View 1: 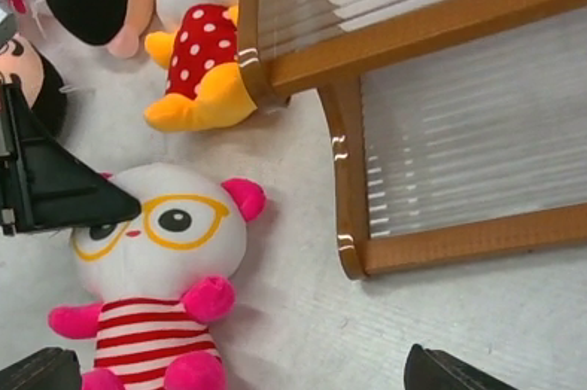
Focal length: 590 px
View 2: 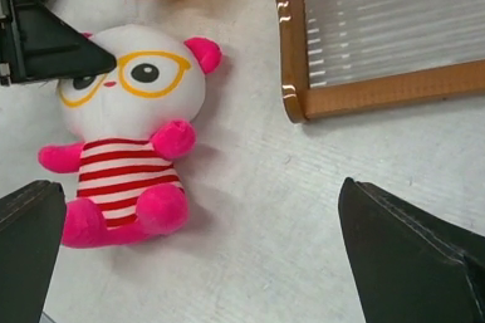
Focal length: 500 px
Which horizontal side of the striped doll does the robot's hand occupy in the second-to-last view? right
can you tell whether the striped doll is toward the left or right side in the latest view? left
